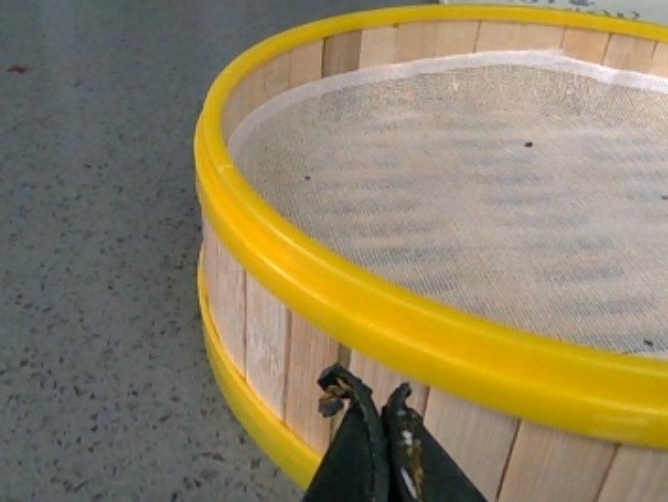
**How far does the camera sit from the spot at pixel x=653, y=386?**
Approx. 0.126 metres

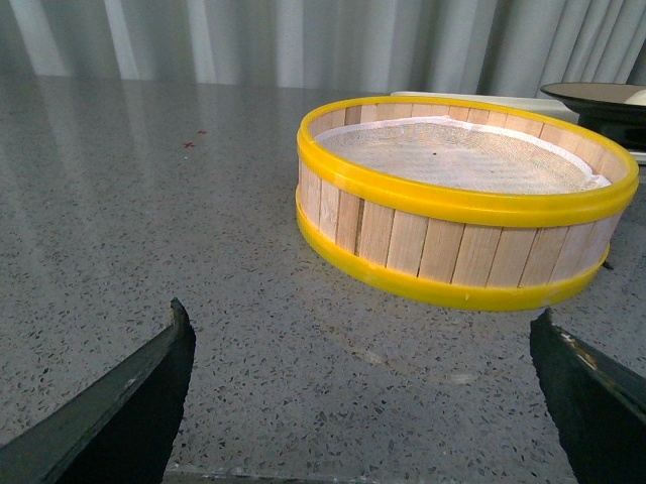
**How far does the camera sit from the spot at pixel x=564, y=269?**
Approx. 0.214 metres

